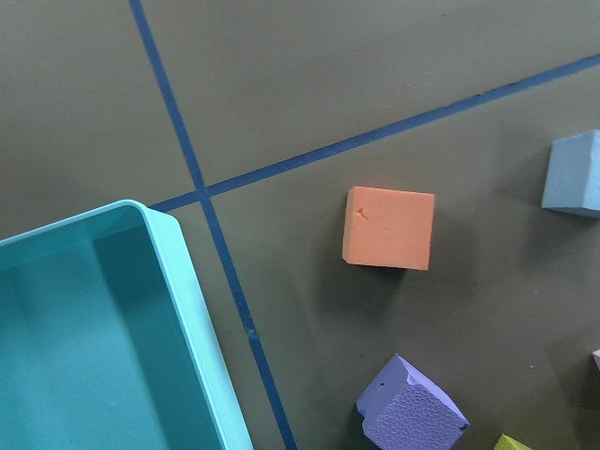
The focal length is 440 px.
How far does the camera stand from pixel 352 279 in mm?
395

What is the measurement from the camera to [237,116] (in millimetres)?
387

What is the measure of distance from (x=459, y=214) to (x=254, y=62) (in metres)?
0.228

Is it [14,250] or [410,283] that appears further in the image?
[410,283]

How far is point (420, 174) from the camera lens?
0.392 meters

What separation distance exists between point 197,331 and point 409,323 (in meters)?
0.190

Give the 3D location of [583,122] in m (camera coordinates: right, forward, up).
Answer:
(0.256, 0.393, 0.095)

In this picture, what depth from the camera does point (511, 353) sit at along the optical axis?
1.312 feet

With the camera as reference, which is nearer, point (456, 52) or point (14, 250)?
point (14, 250)

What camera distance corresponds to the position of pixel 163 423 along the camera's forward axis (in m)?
0.394

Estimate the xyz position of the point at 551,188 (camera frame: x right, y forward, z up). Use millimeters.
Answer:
(223, 386, 34)

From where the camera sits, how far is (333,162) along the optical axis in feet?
1.280

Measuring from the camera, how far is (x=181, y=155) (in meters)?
0.388

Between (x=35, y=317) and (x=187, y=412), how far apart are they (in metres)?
0.161

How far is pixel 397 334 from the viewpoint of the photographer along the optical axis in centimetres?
39.7

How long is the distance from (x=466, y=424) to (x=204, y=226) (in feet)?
0.886

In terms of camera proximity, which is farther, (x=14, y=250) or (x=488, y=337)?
(x=488, y=337)

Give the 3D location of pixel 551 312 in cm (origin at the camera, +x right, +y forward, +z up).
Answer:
(23.0, 39.9, -7.8)

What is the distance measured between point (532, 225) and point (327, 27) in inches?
10.06

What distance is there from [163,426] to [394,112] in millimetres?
350

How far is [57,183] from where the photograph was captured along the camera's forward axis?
1.270 feet
